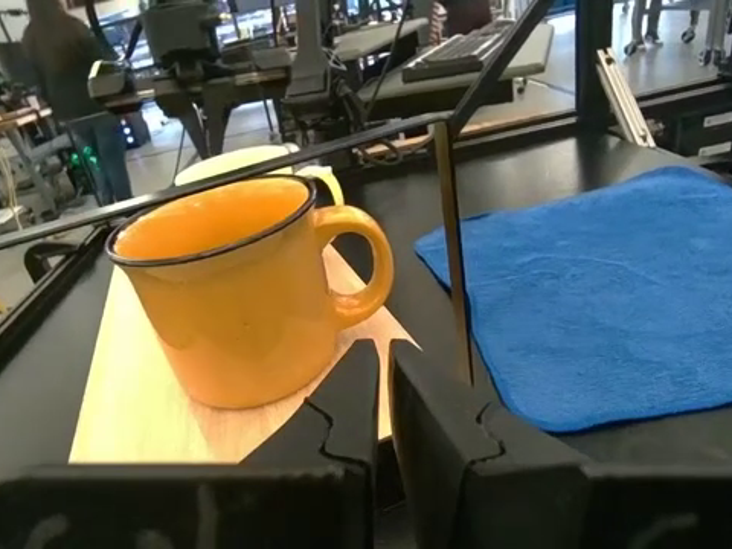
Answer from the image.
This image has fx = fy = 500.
Checking: how far is the spot at pixel column 23, row 133 from the brown mug @ column 246, row 290?
Best guess: 425.9 cm.

Which is the more distant of the blue cloth @ column 624, row 282 and the brown mug @ column 246, row 290?
The blue cloth.

i need the depth for the spot at pixel column 593, row 252
Its depth is about 40.7 cm.

How far back from the lens is the spot at pixel column 23, row 133?
Approximately 350.9 cm.

Is the spot at pixel column 37, row 171 nearer the camera than the spot at pixel column 362, row 368 is? Yes or no?
No.

